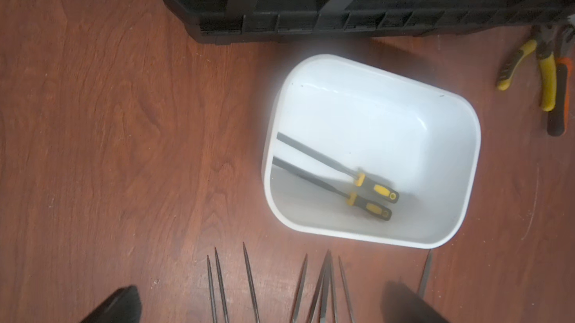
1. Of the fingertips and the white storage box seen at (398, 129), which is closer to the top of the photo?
The white storage box seen at (398, 129) is nearer the top of the photo than the fingertips.
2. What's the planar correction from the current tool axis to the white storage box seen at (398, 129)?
It's 18 cm to the right and 5 cm down in the gripper's frame.
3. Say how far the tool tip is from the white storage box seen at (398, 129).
Around 32 cm, I'd say.
